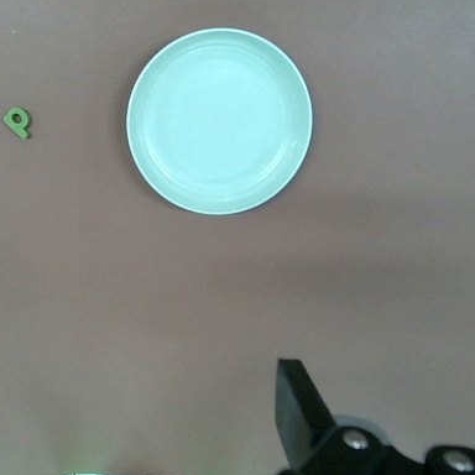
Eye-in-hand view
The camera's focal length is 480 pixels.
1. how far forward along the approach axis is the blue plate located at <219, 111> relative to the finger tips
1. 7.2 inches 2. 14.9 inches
2. 14.9 inches
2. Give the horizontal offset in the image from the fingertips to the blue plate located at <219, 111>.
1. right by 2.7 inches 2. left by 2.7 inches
1. right by 2.7 inches
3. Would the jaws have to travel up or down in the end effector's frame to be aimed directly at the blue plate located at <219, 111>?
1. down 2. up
2. up
